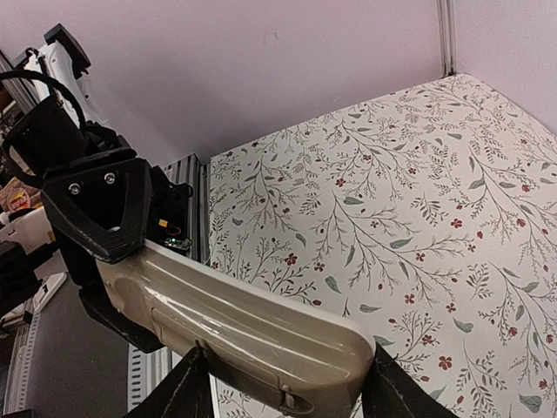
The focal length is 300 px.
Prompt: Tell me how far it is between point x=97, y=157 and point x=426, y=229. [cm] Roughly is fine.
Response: 40 cm

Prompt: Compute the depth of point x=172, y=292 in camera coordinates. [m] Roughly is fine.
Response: 0.10 m

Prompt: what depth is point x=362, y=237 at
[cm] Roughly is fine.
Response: 41 cm

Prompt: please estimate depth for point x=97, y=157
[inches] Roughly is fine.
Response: 6 in

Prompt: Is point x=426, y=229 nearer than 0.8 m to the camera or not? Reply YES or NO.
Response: YES

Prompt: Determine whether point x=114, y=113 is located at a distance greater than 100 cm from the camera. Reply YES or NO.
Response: NO

